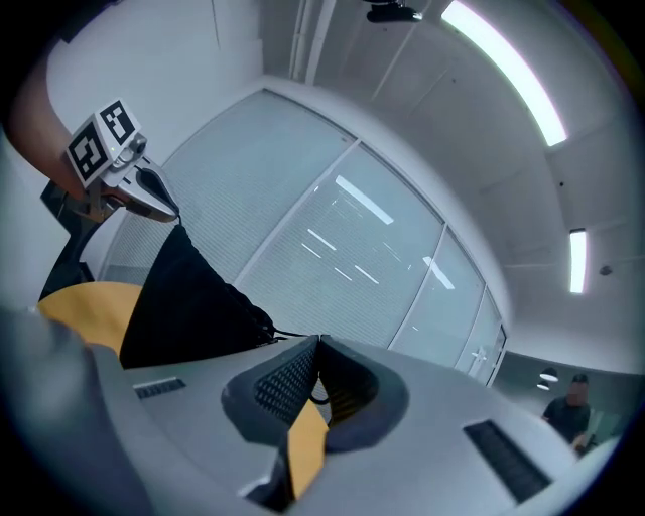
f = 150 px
Prompt: camera to the spot at [390, 343] distance pls
(in inches)
Response: 39 inches

Prompt: How far is the spot at [190, 232] located from the spot at [438, 236]? (in inches)
Response: 74 inches

Prompt: I'm trying to figure out if the spot at [359, 287] or the spot at [426, 161] is closer to the camera. Which?
Response: the spot at [359, 287]

Prompt: What distance is the spot at [438, 236] from the camera at? (in inches)
Response: 45 inches

